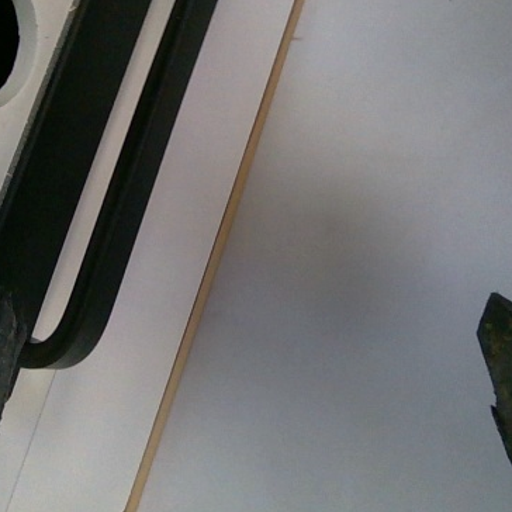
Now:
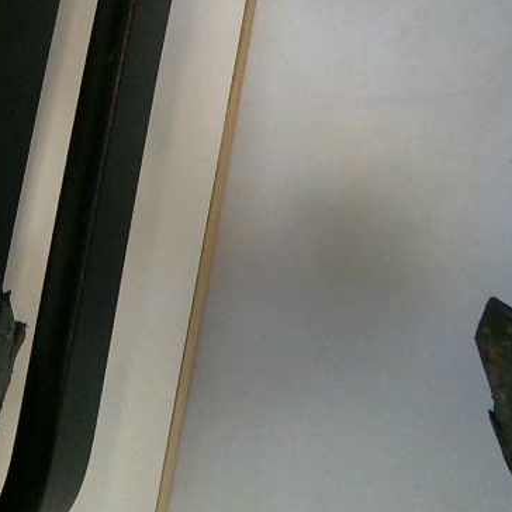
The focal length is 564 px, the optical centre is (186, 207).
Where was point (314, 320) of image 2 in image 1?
[291, 320]
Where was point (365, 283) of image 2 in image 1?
[334, 296]
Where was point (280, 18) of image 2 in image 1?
[298, 84]
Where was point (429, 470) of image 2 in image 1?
[364, 449]
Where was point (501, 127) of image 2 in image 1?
[455, 188]
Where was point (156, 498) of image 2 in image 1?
[147, 444]
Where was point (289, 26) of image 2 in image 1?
[304, 90]
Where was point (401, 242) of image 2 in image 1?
[366, 268]
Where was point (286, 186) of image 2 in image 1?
[284, 214]
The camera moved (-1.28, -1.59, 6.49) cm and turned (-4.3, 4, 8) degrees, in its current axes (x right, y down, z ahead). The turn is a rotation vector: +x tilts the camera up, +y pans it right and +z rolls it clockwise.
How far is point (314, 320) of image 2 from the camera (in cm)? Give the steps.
Match in image 1: (291, 320)
Lens distortion: small
Corrected for the turn = (291, 320) rotated by (4.3, -4, -8) degrees = (261, 263)
Disparity in y = 263 - 320 = -57 px
Pixels from centre = 263 - 207 = 56 px
Depth = (focal length * move down - pixels from centre * move ahead) / disparity = (564 * (-1.59) - 56 * 6.49) / (-57) = (-896.76 - 363.44) / (-57) = -1260.2 / (-57) = 22.1 cm
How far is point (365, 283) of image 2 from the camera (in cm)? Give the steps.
Match in image 1: (334, 296)
Lens distortion: small
Corrected for the turn = (334, 296) rotated by (4.3, -4, -8) degrees = (299, 234)
Disparity in x = 299 - 365 = -66 px
Pixels from centre = 299 - 186 = 113 px
Depth = (focal length * move right - pixels from centre * move ahead) / disparity = (564 * (-1.28) - 113 * 6.49) / (-66) = (-721.92 - 733.37) / (-66) = -1455.29 / (-66) = 22.0 cm
